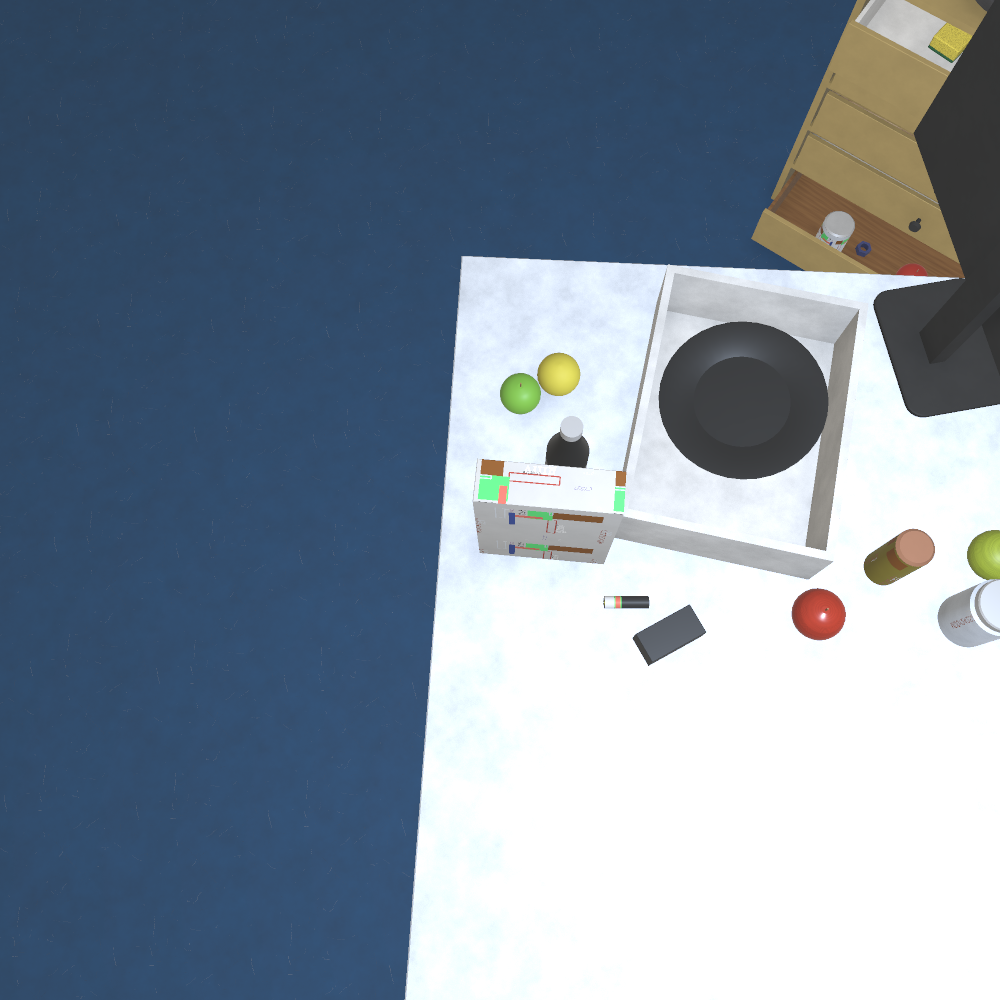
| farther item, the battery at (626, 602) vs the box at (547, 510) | the battery |
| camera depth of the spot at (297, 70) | 2.7 meters |
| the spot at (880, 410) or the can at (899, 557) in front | the can at (899, 557) |
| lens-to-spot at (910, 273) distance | 2.4 meters |
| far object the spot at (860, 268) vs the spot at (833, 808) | the spot at (860, 268) |
